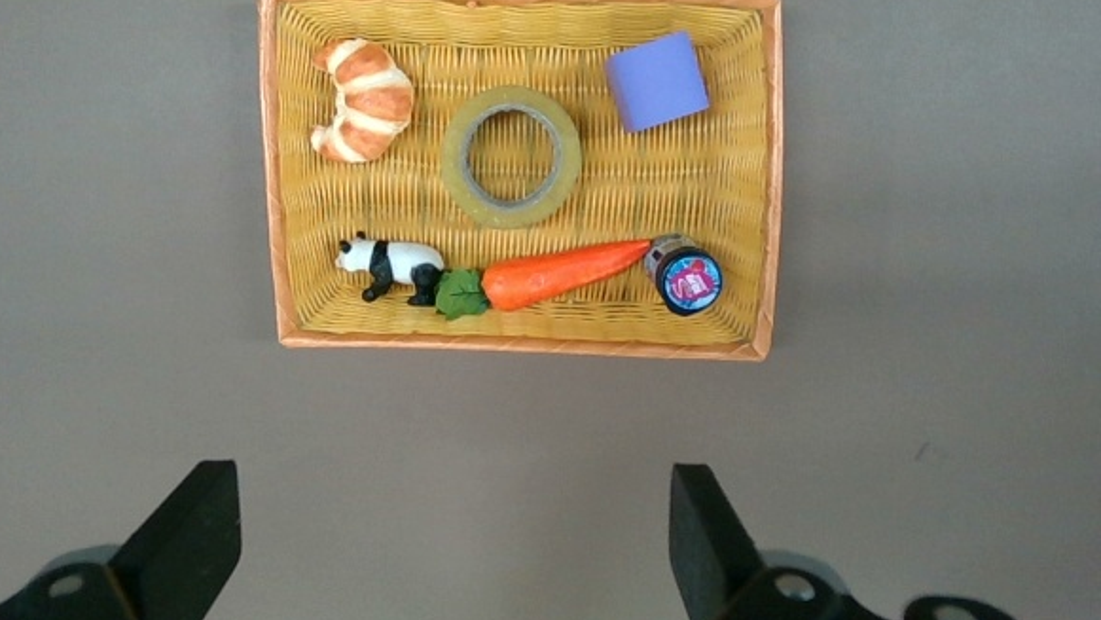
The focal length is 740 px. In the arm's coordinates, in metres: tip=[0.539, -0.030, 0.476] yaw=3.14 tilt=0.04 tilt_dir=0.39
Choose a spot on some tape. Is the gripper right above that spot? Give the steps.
Tape: pixel (497, 213)
Where the gripper would land: (508, 245)
Gap right in the picture ≈ -0.007 m
Gap up in the picture ≈ 0.032 m
Picture right, in the arm's axes = (cos(yaw), sin(yaw)) = (cos(3.14), sin(3.14)) = (-1.000, 0.002)
Picture up, in the arm's axes = (-sin(yaw), cos(yaw)) = (-0.002, -1.000)
Move = gap right · picture right + gap up · picture up = -0.007 · (-1.000, 0.002) + 0.032 · (-0.002, -1.000) = (0.007, -0.032) m
New position = tip + move = (0.539, -0.030) + (0.007, -0.032) = (0.546, -0.062) m
Length of the move = √(0.007² + (-0.032)²) = 0.033 m
Lined up (within 0.02 m)? 0.033 ≥ 0.02, so no
